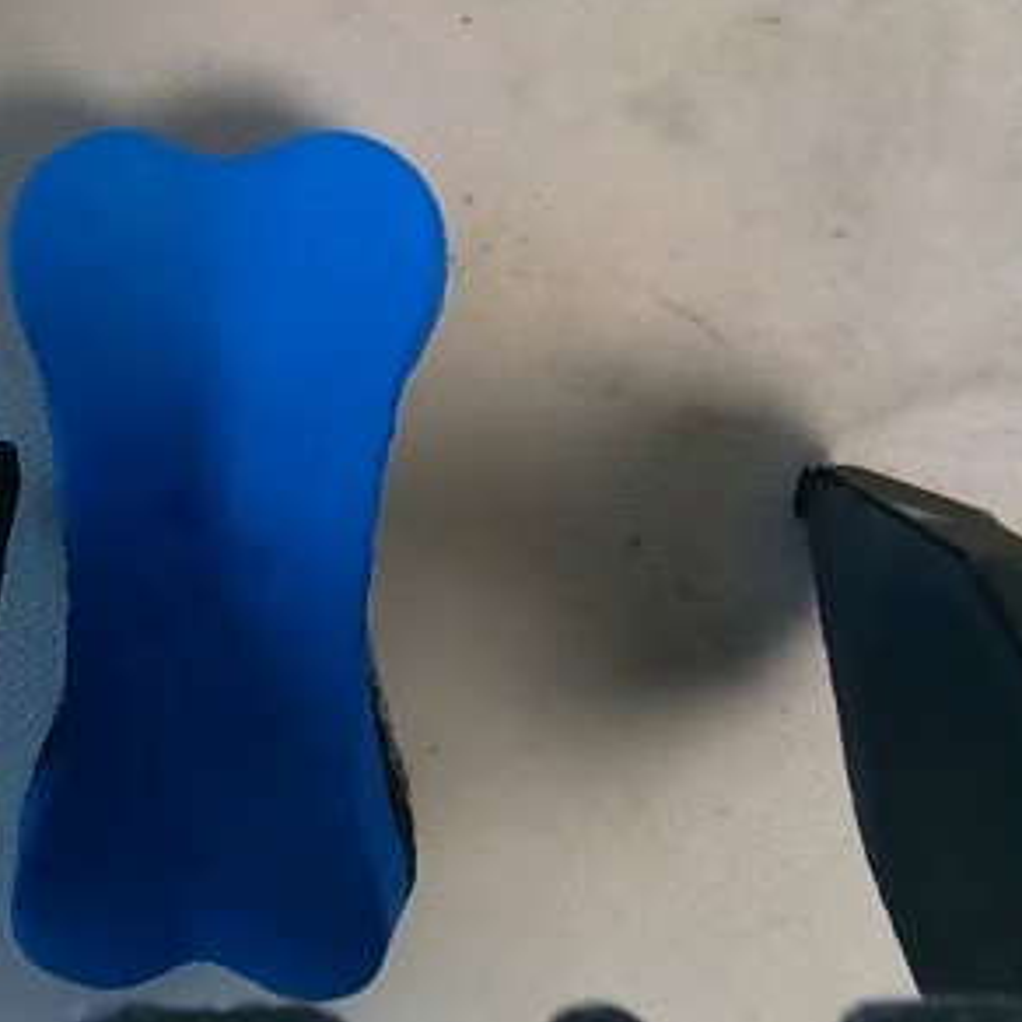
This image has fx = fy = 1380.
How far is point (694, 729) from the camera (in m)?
0.137
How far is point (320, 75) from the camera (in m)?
0.126
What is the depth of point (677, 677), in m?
0.136
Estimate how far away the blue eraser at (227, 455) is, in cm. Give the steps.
Physical size ~ 7.0 cm
Endpoints: (227, 155), (227, 971)
Apparent size = 971 - 155 = 816 px
Depth = focal length * physical size / apparent size = 1380 * 7.0 / 816 = 11.8 cm
